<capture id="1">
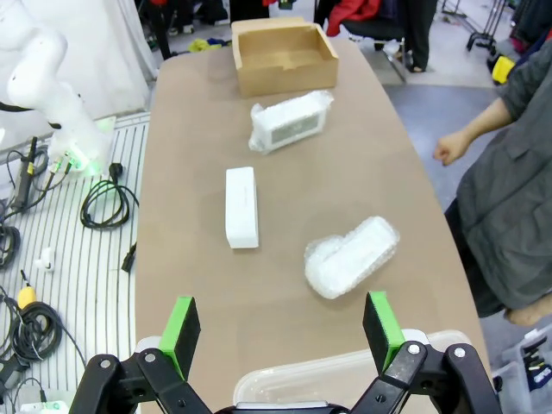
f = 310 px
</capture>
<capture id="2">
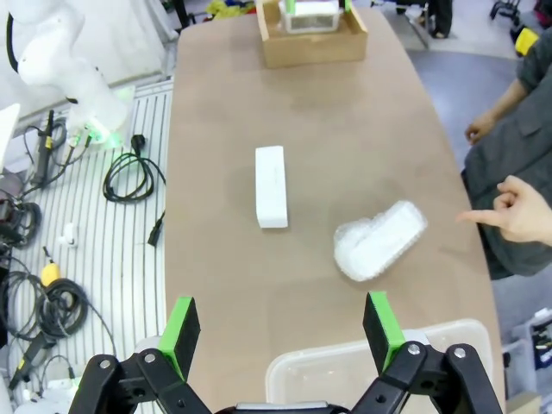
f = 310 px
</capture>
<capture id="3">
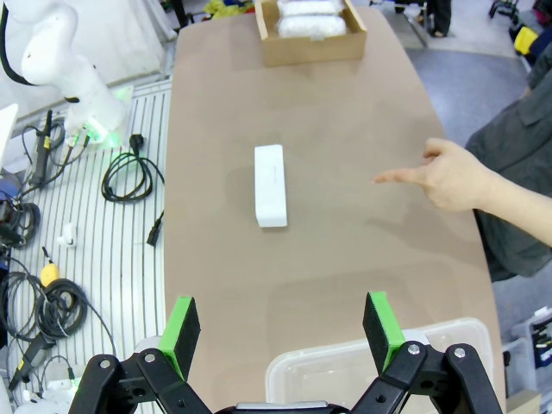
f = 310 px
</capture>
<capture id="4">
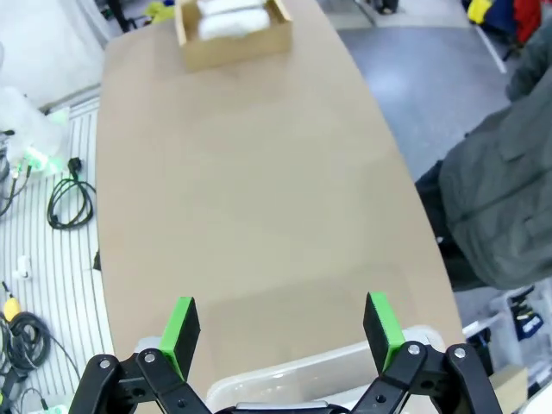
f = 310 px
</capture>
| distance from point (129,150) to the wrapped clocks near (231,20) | 0.351 meters |
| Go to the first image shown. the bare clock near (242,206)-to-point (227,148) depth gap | 0.152 meters |
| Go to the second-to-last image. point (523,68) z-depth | 1.892 meters |
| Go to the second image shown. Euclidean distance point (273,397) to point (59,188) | 0.825 meters |
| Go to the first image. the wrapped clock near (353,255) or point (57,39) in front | the wrapped clock near (353,255) |
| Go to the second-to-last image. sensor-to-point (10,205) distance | 0.712 meters |
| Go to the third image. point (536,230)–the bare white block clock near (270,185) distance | 0.425 meters |
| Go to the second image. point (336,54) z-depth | 0.671 meters |
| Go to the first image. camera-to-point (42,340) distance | 0.561 meters |
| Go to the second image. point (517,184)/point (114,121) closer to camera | point (517,184) |
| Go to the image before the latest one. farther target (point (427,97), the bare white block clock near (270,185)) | point (427,97) |
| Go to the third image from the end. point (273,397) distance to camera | 0.366 meters |
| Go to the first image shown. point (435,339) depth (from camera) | 0.362 meters |
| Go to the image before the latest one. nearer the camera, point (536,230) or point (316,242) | point (536,230) |
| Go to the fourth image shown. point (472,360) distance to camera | 0.081 meters |
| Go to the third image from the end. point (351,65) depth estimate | 0.687 meters |
